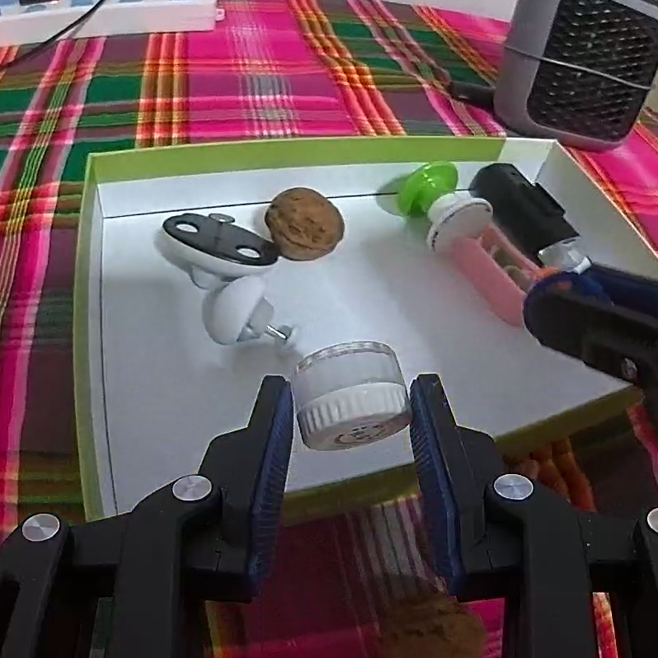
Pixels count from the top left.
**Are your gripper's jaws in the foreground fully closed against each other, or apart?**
They are apart, with an object between them.

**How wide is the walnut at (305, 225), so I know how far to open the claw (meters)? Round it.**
0.03 m

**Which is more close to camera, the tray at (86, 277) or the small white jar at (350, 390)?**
the small white jar

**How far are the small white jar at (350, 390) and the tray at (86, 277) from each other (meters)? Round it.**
0.10 m

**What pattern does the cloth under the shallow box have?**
It has a bright multicoloured plaid pattern.

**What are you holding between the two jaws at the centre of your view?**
It is a small clear jar with a ridged white lid.

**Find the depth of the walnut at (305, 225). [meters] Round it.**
0.20 m

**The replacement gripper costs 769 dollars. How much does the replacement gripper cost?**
The replacement gripper costs 769 dollars.

